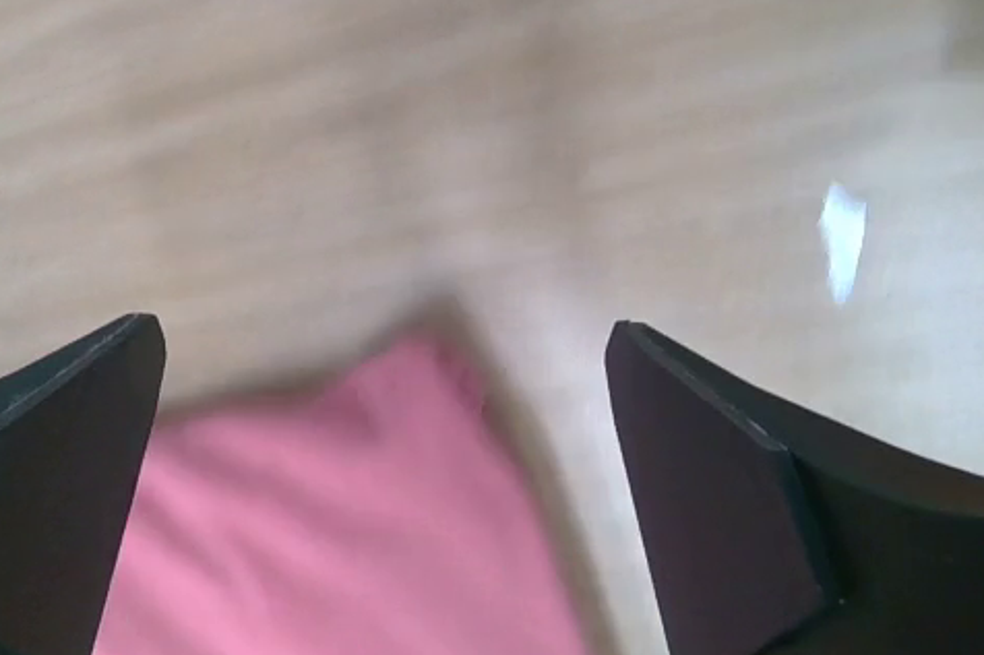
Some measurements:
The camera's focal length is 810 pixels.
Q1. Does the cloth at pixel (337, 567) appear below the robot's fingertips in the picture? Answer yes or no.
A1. Yes.

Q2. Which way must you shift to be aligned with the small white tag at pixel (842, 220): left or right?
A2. That's right.

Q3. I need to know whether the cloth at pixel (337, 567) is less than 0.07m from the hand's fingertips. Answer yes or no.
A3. no

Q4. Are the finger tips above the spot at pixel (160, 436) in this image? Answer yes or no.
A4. Yes.

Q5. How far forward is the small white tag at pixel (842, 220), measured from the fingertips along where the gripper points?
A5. It's 2.7in.

